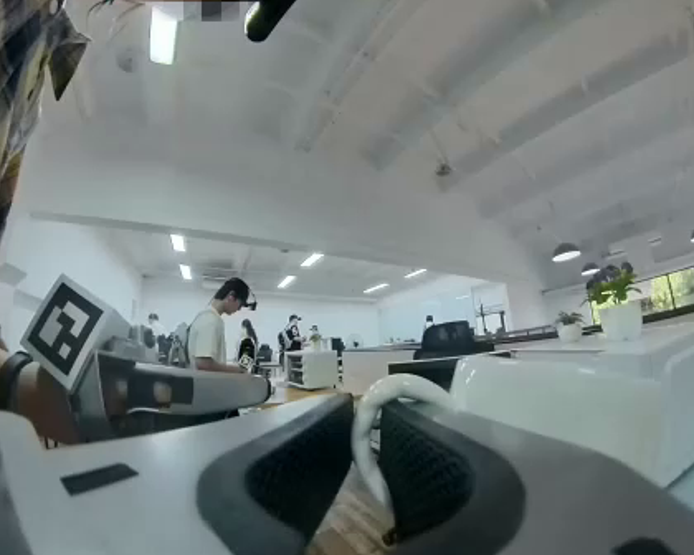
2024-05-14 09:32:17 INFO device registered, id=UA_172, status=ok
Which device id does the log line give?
UA_172
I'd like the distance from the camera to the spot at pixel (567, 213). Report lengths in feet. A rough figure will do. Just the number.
13
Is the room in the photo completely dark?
No, it is brightly lit.
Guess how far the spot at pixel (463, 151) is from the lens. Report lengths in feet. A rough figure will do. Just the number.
11
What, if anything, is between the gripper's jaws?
A curved, glossy white piece that looks like a handle is between the jaws.
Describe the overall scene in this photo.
A gripper is in the foreground of a bright, white-walled room with ceiling lights and exposed beams. Several people are standing farther back among desks and counters, including one in a white shirt and dark cap. Potted plants sit on a white surface to the right, near a window.
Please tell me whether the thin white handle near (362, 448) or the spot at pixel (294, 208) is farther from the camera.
spot at pixel (294, 208)
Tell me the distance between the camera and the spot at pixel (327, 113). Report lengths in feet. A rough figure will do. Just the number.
8
